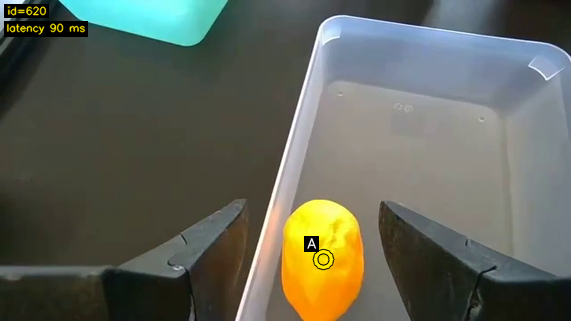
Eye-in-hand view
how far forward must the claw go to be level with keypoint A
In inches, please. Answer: Keypoint A is 1.7 inches ahead.
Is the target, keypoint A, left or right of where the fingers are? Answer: Confirmed: right.
